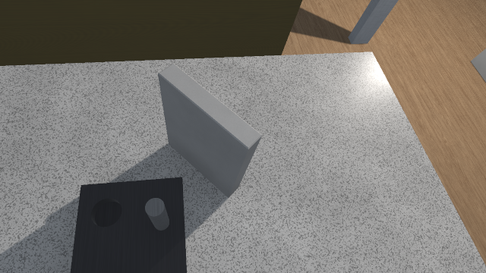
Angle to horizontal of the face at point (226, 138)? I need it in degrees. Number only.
90
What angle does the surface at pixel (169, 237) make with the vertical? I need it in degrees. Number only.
90
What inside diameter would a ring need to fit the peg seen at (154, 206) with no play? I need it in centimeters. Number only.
1.4
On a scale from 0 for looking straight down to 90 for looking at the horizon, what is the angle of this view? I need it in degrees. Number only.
30
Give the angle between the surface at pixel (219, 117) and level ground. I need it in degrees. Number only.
1
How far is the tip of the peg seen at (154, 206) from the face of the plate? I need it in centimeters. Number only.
5.6
